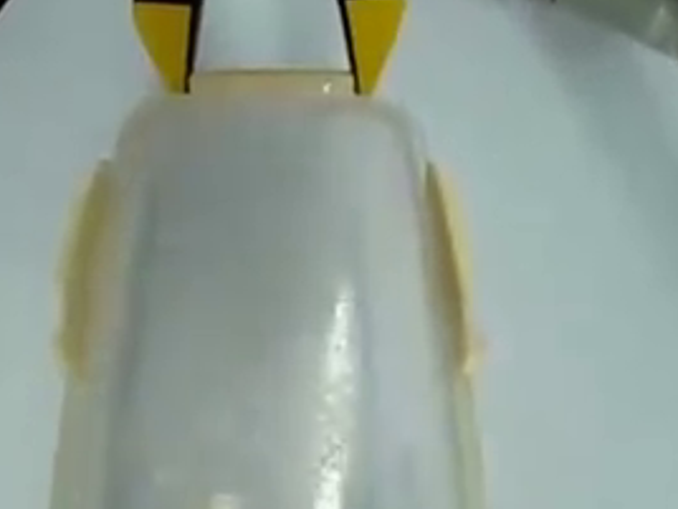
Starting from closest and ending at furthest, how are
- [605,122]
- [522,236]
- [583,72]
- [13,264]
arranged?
[13,264]
[522,236]
[605,122]
[583,72]

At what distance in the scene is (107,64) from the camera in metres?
0.327

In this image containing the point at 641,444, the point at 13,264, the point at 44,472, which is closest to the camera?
the point at 44,472

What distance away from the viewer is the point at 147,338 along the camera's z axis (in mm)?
177

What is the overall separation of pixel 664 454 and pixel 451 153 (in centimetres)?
22.3

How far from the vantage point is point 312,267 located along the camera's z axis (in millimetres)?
206

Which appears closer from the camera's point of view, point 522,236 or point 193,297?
point 193,297

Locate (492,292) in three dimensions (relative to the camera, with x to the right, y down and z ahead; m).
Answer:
(0.083, 0.018, 0.283)

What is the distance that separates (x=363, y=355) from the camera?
0.193 m

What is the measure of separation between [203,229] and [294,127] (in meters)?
0.059

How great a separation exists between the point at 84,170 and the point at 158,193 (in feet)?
0.323

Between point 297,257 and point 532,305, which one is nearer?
point 297,257

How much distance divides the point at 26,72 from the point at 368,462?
333mm

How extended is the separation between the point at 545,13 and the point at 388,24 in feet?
1.464

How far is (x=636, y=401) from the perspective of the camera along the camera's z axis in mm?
270

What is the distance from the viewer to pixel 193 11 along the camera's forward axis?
172 mm

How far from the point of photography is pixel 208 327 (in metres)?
0.185

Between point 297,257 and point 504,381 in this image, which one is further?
point 504,381

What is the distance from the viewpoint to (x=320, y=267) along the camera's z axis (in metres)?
0.206

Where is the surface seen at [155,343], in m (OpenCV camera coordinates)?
(-0.064, 0.030, 0.177)

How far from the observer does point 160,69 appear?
18.6cm

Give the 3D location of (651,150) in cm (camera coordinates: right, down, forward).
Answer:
(28.2, -10.8, 42.3)

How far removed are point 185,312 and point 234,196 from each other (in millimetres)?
52
